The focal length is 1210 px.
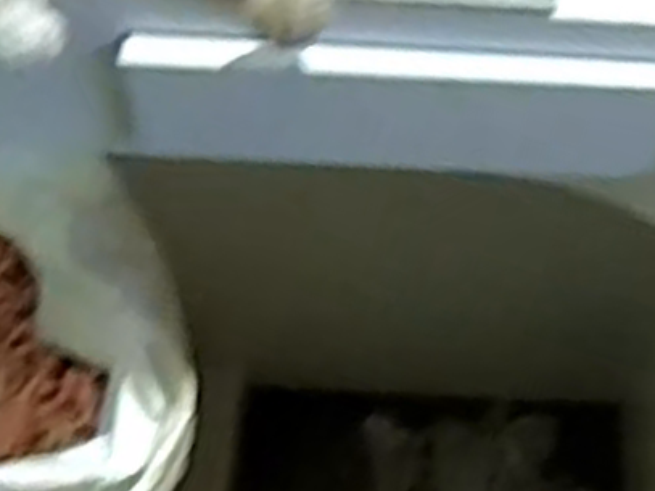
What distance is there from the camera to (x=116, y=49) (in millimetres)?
542

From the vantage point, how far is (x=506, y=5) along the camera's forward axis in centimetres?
52.1

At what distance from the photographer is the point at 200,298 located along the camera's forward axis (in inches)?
40.74

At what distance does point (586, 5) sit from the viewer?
1.695 feet

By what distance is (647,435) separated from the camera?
41.60 inches

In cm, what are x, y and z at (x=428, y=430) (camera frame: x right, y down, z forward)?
(9.6, 17.4, 114.0)

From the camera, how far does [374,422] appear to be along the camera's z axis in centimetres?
113.4

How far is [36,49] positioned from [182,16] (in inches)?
3.18

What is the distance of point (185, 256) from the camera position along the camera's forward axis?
1.019 m

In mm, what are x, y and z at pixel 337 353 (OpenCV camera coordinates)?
(9, 96, 1078)

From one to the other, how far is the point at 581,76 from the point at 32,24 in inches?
9.29

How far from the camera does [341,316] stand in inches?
42.12

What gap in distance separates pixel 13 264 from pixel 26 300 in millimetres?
35

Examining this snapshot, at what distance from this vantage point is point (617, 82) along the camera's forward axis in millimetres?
532

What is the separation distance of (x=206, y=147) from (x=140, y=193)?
0.405 meters

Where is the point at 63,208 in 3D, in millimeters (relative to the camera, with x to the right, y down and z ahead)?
(-165, -24, 774)
